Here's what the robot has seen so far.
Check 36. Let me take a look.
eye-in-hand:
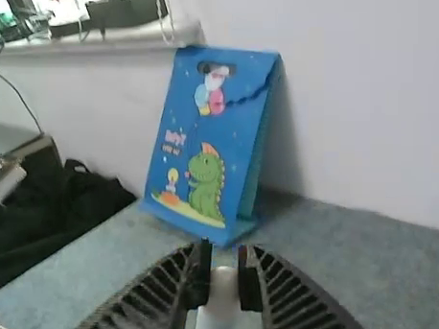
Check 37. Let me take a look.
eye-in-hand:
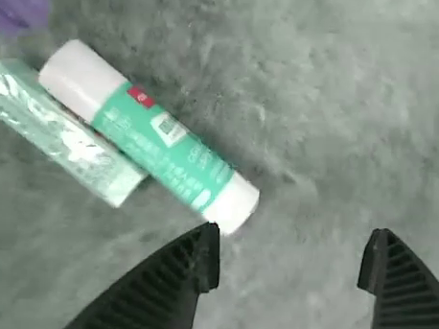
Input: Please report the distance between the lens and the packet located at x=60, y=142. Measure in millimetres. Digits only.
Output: 149
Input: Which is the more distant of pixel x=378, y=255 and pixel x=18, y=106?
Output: pixel x=18, y=106
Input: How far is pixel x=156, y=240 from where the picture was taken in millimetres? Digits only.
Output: 171
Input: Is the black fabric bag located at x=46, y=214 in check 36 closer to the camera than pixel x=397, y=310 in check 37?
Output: No
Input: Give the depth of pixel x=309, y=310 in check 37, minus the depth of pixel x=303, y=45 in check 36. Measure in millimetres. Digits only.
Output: -330
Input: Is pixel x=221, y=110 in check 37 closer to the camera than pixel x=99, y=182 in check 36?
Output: Yes
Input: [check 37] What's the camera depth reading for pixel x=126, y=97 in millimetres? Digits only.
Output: 143
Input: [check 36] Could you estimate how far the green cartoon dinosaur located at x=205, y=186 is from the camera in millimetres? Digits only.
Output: 583
